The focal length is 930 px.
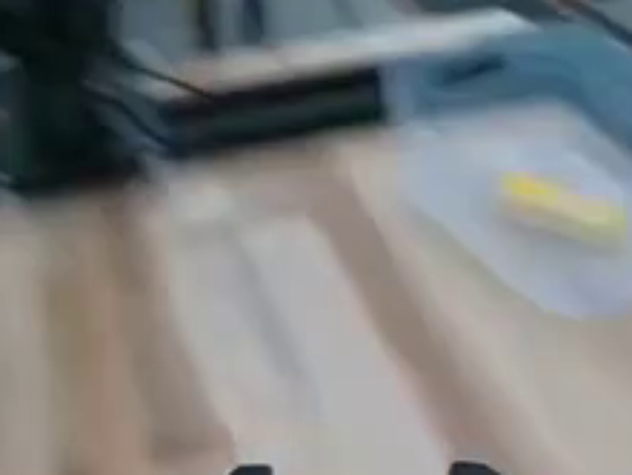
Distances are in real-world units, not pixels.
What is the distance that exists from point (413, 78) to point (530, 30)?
0.115 metres

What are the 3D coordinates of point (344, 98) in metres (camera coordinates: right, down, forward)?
(0.020, -0.102, 0.718)

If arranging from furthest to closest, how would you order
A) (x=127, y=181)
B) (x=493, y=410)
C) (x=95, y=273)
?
(x=127, y=181), (x=95, y=273), (x=493, y=410)

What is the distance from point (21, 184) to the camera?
0.643m

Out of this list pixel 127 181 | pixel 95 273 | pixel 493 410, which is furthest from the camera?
pixel 127 181

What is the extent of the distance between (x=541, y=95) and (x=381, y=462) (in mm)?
365

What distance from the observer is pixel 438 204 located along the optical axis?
0.586 metres

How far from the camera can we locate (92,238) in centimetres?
59.3

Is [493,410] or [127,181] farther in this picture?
[127,181]

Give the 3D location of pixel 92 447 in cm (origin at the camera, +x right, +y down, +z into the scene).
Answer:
(-10.7, 10.1, 43.0)

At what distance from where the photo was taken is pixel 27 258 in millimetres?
576

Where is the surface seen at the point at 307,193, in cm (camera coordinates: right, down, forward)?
(-0.7, -2.8, 63.2)

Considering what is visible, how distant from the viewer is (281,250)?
0.573 m

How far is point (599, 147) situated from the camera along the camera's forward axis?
25.69 inches

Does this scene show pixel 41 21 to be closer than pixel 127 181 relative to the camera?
Yes

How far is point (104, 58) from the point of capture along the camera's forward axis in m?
0.614

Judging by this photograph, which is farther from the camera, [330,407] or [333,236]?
[333,236]

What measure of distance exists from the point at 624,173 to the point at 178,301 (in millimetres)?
306

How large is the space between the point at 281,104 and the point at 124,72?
0.129 metres

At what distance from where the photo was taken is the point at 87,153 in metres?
0.641

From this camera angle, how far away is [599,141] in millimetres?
658

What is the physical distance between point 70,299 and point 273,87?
274 mm

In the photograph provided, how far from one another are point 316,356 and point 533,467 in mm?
129
